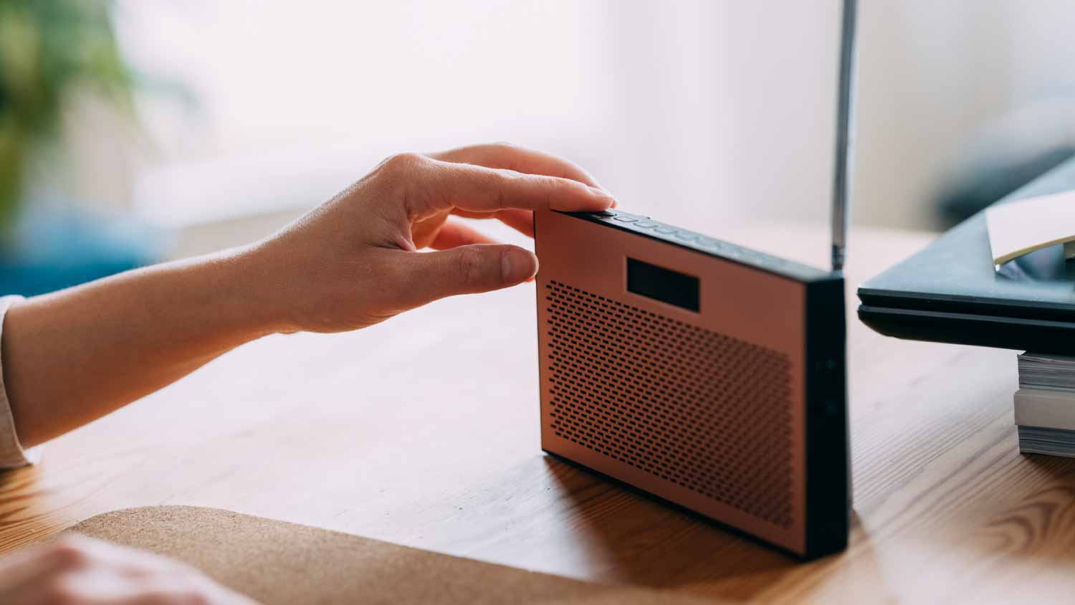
Please report the distance between the lens and the portable radio at (696,372). I need it in mm. Digits only.
695
how long the portable radio at (696,372) is (mm)? Digits only.
175
